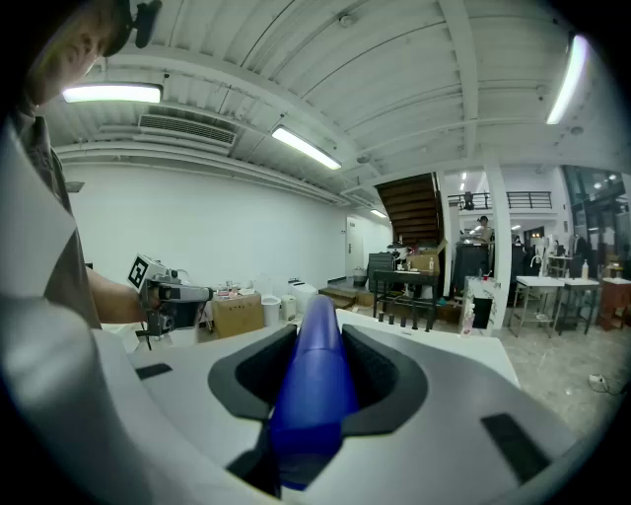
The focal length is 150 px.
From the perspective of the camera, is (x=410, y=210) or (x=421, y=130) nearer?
(x=421, y=130)

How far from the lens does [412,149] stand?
2.003 meters

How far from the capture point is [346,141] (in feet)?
5.971

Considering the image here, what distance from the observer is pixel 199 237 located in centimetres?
200.3

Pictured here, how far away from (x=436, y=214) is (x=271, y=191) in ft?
13.035

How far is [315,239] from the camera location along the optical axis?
12.373 feet

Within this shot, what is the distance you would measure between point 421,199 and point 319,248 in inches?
111.54

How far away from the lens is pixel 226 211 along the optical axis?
90.98 inches

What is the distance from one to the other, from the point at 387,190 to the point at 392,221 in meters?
1.091

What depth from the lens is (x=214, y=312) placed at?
1.620m

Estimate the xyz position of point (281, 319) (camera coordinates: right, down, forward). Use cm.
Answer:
(-64.8, 118.0, 248.0)

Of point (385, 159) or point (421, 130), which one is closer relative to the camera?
point (421, 130)

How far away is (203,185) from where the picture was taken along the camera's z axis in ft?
6.629

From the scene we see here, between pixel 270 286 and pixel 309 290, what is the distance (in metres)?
0.731

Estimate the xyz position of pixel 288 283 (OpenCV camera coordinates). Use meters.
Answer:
(-0.645, 0.673, 3.176)

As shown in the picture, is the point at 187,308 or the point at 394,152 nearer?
the point at 187,308

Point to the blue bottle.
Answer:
(314, 384)

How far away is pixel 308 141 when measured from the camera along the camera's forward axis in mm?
1635
